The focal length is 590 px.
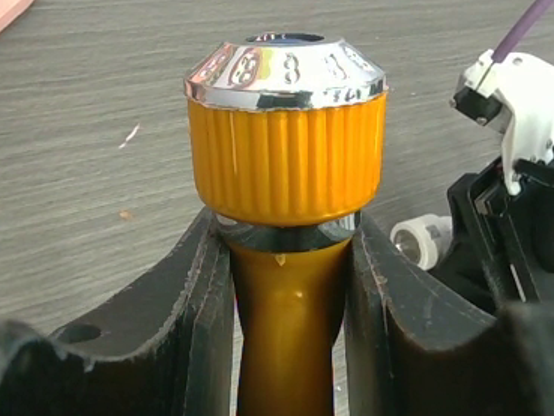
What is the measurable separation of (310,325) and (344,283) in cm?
1.2

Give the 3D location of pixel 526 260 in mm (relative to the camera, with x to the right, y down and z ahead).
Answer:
(142, 30, 332)

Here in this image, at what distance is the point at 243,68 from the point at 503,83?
0.246 m

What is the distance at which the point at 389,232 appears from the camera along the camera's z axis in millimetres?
445

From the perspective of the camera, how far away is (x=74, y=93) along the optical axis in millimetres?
397

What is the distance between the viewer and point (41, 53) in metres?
0.400

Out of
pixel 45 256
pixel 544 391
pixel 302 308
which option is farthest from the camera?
pixel 45 256

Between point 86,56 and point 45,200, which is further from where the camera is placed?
point 86,56

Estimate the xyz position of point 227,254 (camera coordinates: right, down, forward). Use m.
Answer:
(-0.010, 0.009, 0.120)

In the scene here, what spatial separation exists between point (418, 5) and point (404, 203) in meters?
0.229

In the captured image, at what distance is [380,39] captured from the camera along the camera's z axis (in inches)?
20.75

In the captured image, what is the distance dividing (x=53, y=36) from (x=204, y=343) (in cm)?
37.4

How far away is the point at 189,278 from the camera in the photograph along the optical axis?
0.102 m

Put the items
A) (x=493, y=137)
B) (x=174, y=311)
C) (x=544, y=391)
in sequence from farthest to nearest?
(x=493, y=137)
(x=174, y=311)
(x=544, y=391)

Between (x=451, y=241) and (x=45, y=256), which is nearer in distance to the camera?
(x=45, y=256)

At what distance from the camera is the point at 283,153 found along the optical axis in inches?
3.94

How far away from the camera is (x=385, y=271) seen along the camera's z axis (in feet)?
0.336

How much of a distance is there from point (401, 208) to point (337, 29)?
0.174 metres

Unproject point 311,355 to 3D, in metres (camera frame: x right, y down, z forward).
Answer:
(0.007, 0.028, 0.116)

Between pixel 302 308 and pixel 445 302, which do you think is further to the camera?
pixel 302 308

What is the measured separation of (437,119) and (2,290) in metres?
0.364

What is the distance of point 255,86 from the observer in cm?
9.7

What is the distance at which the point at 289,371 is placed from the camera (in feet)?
0.378
